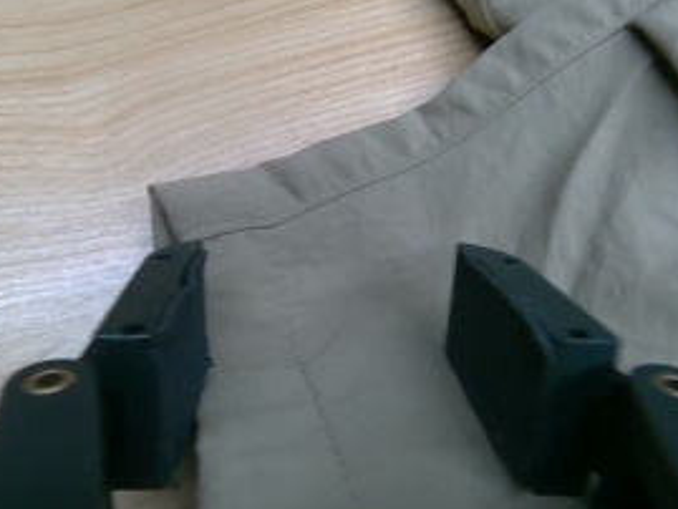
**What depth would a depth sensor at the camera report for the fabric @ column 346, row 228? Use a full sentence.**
The distance from the camera to the fabric @ column 346, row 228 is 105 millimeters.

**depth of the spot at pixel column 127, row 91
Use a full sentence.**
In camera coordinates, the spot at pixel column 127, row 91 has a depth of 126 millimeters.

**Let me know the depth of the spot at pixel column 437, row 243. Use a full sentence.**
The spot at pixel column 437, row 243 sits 108 millimeters from the camera.

